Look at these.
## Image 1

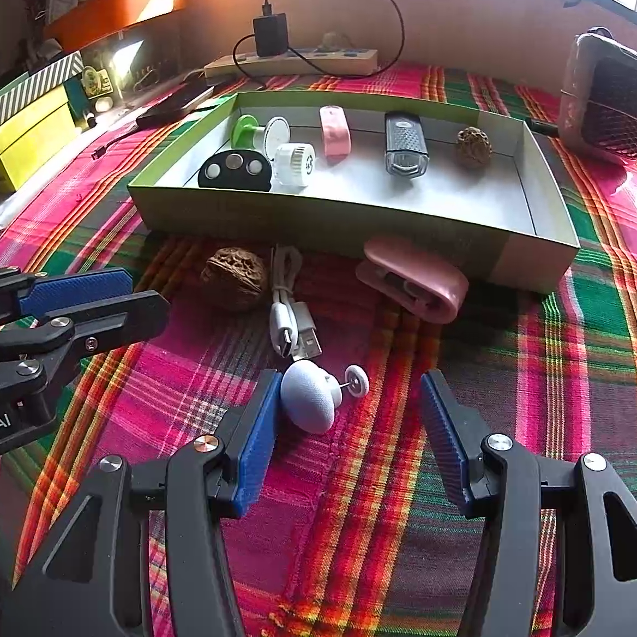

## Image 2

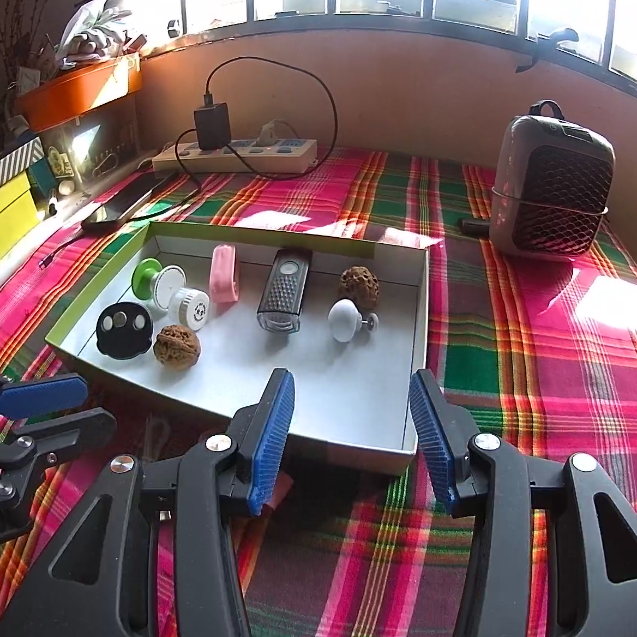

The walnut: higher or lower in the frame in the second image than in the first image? lower
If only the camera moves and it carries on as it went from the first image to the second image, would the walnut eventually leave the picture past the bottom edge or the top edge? the bottom edge
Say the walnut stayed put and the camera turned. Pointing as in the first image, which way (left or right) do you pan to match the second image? right
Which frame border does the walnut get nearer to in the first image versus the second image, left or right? right
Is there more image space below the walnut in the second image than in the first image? no
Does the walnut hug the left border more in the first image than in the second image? no
